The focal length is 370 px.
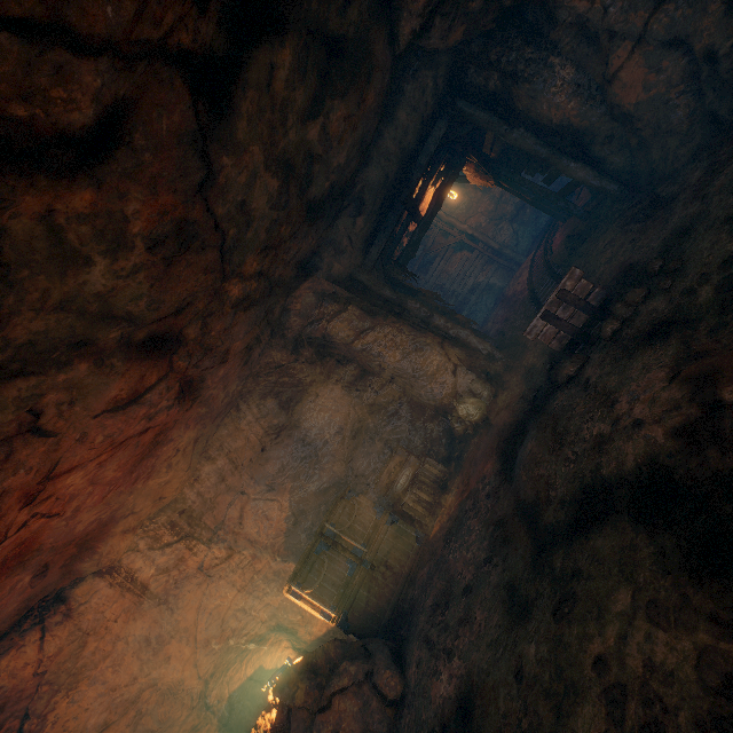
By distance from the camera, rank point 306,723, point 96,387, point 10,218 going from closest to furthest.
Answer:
point 10,218 < point 96,387 < point 306,723

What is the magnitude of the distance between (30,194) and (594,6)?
26.4 feet

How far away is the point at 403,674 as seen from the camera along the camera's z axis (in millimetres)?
4801

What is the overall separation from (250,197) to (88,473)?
4.16 metres

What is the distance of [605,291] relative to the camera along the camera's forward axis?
5234 mm

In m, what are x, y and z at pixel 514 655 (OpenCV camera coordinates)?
(1.29, 2.51, 3.19)

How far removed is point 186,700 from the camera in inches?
297

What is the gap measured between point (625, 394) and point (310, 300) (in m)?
6.65

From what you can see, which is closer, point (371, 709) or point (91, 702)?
point (371, 709)

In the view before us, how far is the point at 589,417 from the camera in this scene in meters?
3.97

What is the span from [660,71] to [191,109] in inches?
278

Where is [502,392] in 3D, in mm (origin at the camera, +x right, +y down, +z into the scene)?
(2841, 539, 7672)

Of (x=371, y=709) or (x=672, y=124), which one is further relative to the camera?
(x=672, y=124)

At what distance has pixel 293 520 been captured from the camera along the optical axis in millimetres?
9414

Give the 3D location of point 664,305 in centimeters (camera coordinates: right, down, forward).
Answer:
(320, -66, 394)

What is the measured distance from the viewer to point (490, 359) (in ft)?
28.8

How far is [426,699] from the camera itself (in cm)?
397

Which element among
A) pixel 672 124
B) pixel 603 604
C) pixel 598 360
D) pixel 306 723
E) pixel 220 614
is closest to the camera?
pixel 603 604

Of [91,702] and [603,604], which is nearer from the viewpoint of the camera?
[603,604]

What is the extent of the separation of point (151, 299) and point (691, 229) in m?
6.40

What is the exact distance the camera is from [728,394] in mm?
2590

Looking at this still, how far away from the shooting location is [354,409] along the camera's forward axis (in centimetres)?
977

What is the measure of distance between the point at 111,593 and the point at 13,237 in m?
7.16
